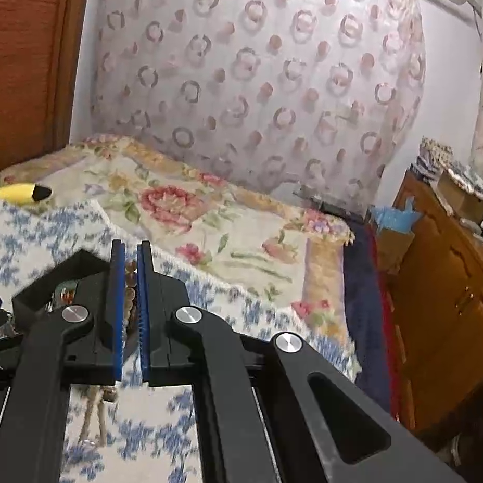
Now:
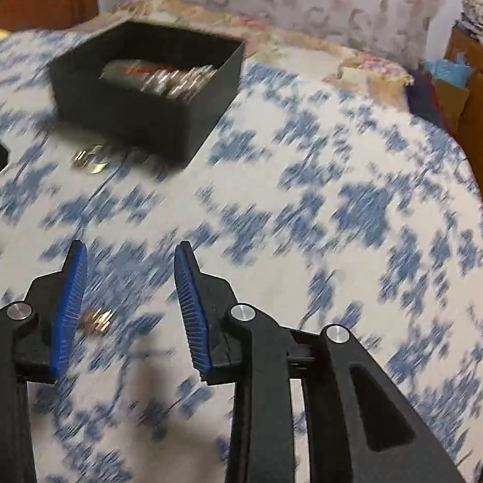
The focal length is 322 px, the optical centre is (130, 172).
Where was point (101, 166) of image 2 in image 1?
hidden
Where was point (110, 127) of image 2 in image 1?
hidden
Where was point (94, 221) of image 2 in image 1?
hidden
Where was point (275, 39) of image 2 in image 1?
[226, 197]
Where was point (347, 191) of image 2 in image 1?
hidden
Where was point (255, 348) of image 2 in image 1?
on the gripper
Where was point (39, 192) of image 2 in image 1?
hidden
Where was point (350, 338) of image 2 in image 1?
on the gripper
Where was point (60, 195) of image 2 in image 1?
hidden
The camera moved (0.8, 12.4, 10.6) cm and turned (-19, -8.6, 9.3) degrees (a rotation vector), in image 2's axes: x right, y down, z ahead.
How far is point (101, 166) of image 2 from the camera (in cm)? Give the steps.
Match in image 1: hidden, so can't triangulate
Depth: about 23.6 cm
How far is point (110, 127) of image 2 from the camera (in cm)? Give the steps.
Match in image 1: hidden, so can't triangulate
Depth: about 24.7 cm
